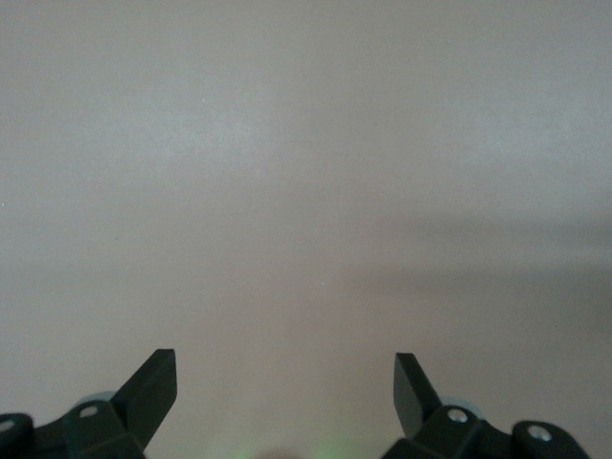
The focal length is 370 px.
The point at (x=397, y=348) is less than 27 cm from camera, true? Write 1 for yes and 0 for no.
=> 0
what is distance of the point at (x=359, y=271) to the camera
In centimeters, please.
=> 61.1 cm
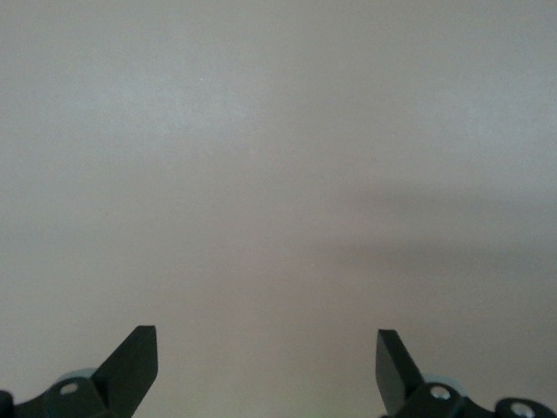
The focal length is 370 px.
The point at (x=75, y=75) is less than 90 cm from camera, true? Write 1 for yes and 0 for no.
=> 1
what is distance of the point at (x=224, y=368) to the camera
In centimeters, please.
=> 66.6 cm
